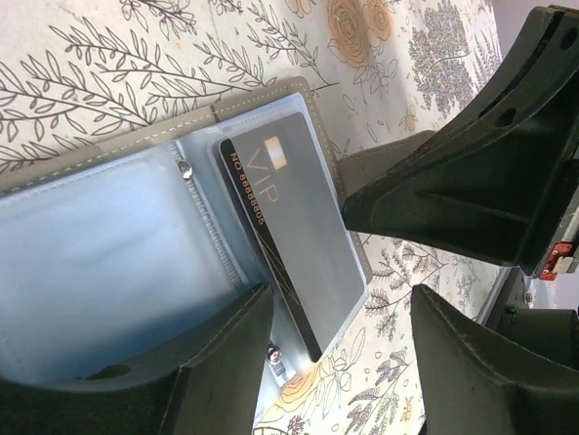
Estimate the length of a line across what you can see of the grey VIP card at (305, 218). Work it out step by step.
Physical span ≈ 8.8 cm
Edges: (264, 125), (349, 317)
Span in the image = sqrt((349 - 264)^2 + (317 - 125)^2) = 210 px
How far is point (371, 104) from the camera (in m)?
0.239
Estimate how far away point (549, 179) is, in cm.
16.3
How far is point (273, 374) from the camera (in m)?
0.151
